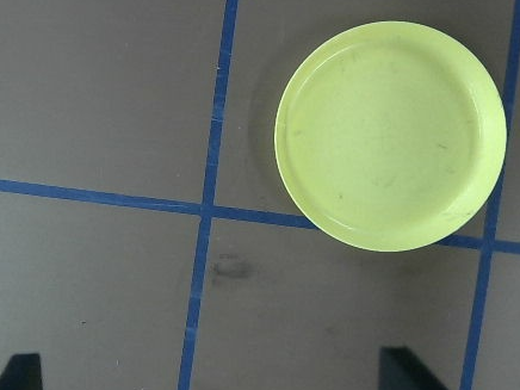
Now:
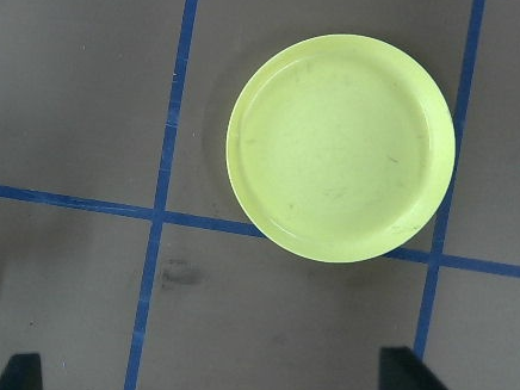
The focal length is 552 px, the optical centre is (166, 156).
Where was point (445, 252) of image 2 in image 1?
[498, 237]
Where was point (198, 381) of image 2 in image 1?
[252, 375]
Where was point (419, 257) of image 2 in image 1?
[471, 243]
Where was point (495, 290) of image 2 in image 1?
out of view
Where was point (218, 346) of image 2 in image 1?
[272, 339]
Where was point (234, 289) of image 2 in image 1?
[285, 281]
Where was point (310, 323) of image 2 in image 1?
[364, 314]
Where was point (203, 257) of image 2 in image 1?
[253, 250]
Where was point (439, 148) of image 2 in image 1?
[489, 132]
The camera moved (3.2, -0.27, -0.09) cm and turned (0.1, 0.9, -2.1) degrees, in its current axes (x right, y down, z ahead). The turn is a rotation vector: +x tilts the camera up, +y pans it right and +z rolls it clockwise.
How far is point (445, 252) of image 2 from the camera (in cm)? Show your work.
Match in image 1: (498, 237)
Lens distortion: small
With the camera's turn undone = (498, 237) rotated by (-0.1, -0.9, 2.1) degrees = (483, 249)
Shift in x = 483 - 445 = 38 px
Pixels from centre = 483 - 166 = 317 px
Depth = (focal length * move right - pixels from centre * move ahead) / shift = (552 * 3.2 - 317 * (-0.09)) / 38 = (1766.4 - (-28.53)) / 38 = 1794.93 / 38 = 47.2 cm
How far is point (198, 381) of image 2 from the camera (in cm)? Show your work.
Match in image 1: (252, 375)
Lens distortion: small
With the camera's turn undone = (252, 375) rotated by (-0.1, -0.9, 2.1) degrees = (235, 378)
Shift in x = 235 - 198 = 37 px
Pixels from centre = 235 - 166 = 69 px
Depth = (focal length * move right - pixels from centre * move ahead) / shift = (552 * 3.2 - 69 * (-0.09)) / 37 = (1766.4 - (-6.21)) / 37 = 1772.61 / 37 = 47.9 cm
